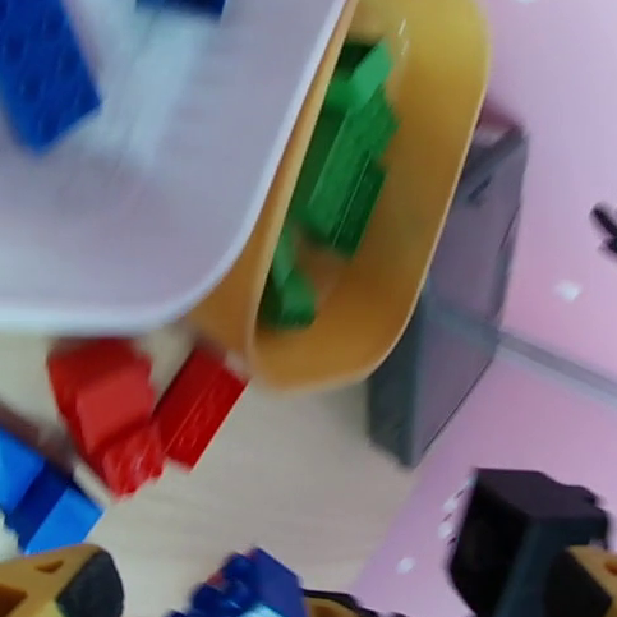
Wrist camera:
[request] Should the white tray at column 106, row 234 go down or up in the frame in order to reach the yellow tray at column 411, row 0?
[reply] Up.
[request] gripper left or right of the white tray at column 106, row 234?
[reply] Right.
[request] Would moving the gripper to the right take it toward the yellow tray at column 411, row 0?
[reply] Yep.
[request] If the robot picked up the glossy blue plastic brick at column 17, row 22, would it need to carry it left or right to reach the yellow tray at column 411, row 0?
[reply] Right.
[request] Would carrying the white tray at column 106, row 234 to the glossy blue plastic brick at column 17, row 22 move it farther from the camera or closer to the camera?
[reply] Closer.
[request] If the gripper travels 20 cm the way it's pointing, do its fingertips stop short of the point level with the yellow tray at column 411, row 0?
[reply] Yep.
